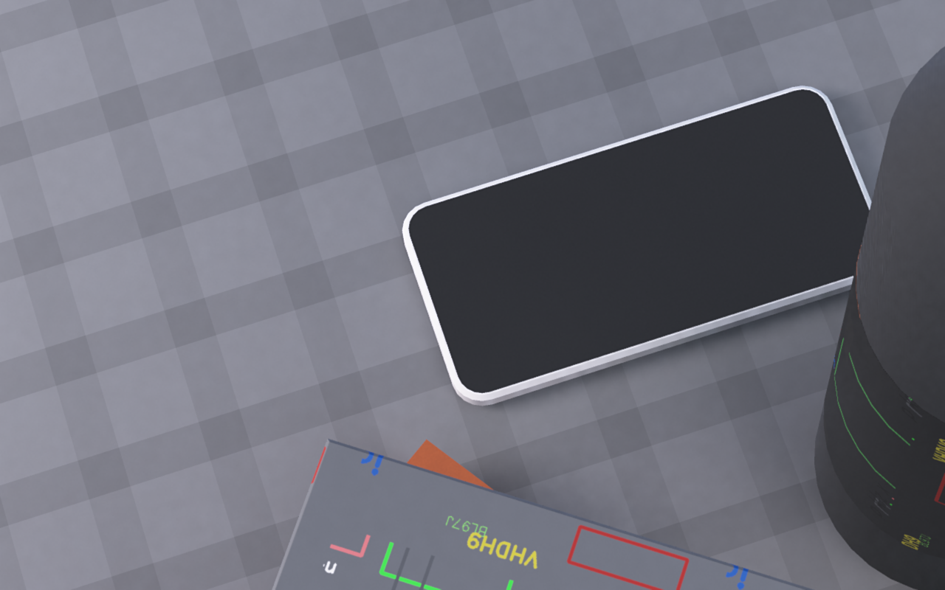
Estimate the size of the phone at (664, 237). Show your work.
Physical size ≈ 14.7 cm
Edges: (428, 313), (860, 174)
Size in the image = √((860 − 428)² + (313 − 174)²) = 454 px
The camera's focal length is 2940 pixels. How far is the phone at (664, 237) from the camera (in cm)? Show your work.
Distance = focal length × physical size ÷ size in the image = 2940 × 14.7 ÷ 454 = 95.2 cm
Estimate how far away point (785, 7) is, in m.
0.985
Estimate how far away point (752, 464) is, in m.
0.929
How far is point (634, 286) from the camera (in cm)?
94.3
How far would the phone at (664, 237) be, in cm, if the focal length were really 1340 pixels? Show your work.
Distance = focal length × physical size ÷ size in the image = 1340 × 14.7 ÷ 454 = 43.4 cm
